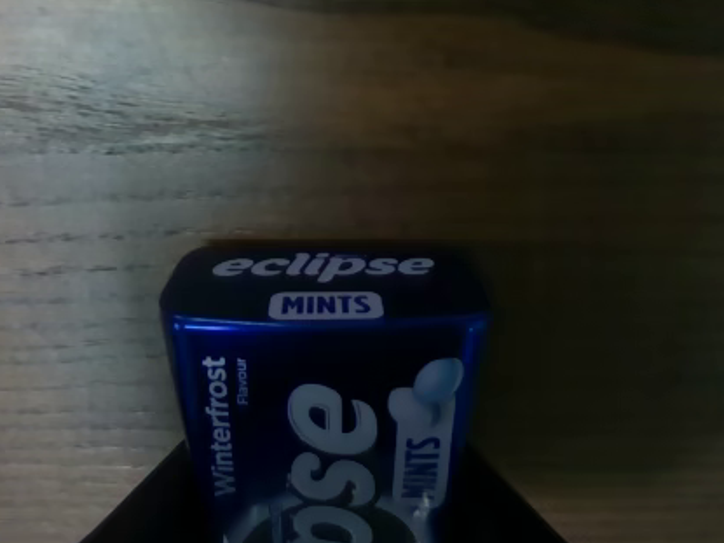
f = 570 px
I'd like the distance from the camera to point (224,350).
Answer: 0.063 m
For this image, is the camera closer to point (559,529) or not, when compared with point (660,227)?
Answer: nope
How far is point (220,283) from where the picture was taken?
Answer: 0.069 m
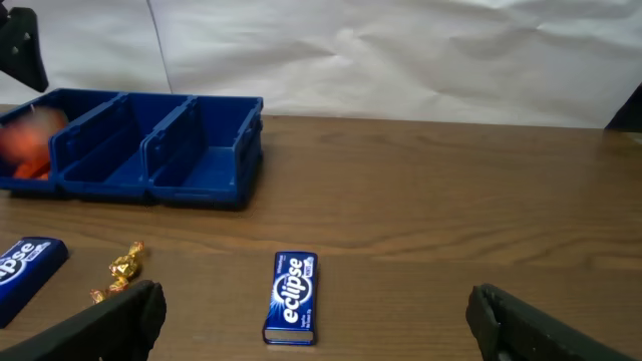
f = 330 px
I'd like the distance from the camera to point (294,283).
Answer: 0.271 m
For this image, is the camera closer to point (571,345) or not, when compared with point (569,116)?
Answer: yep
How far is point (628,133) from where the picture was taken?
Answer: 0.594 m
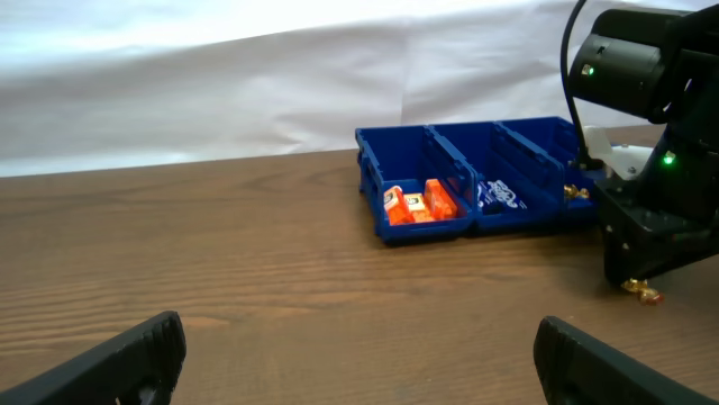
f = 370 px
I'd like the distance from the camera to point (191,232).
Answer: 0.429 m
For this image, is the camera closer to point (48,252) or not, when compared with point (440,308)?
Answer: nope
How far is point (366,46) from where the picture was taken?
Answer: 0.543 m
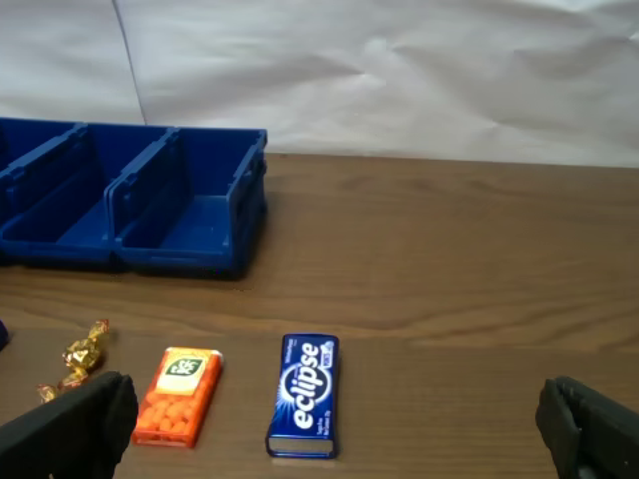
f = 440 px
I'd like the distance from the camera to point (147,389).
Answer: 0.290 m
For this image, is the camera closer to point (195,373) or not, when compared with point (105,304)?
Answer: yep
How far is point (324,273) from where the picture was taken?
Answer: 0.392 m
